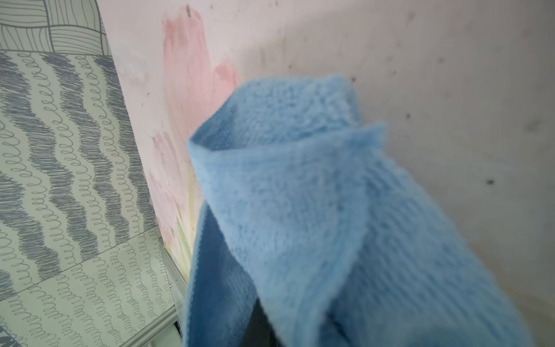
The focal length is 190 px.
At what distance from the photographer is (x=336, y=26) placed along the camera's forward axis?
0.07m

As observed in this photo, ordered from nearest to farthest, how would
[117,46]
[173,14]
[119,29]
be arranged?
[173,14] < [119,29] < [117,46]

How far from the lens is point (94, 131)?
0.35 m

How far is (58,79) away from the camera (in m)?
0.29

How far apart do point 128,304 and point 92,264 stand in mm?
165

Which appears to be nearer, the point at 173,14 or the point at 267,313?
the point at 267,313

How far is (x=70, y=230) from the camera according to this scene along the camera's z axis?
370 millimetres

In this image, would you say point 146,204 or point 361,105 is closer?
point 361,105

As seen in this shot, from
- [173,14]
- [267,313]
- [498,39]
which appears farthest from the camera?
[173,14]

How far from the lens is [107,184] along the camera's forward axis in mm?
387

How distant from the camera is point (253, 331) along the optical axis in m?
0.06

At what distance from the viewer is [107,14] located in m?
0.25

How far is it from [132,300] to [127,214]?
24.6 cm

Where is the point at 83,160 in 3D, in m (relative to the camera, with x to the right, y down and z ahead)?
(-0.343, -0.019, 0.349)

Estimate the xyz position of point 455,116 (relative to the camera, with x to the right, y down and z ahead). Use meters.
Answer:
(0.050, -0.014, 0.053)

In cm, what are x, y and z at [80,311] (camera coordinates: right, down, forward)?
(-43.4, 29.2, 43.5)

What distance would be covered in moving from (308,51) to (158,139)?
0.24 metres

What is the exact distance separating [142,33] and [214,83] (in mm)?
132

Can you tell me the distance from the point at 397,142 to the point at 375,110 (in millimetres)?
13

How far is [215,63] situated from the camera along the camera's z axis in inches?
4.80

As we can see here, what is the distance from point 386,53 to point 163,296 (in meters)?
0.73

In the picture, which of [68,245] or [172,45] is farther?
[68,245]

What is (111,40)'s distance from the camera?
27.3 centimetres
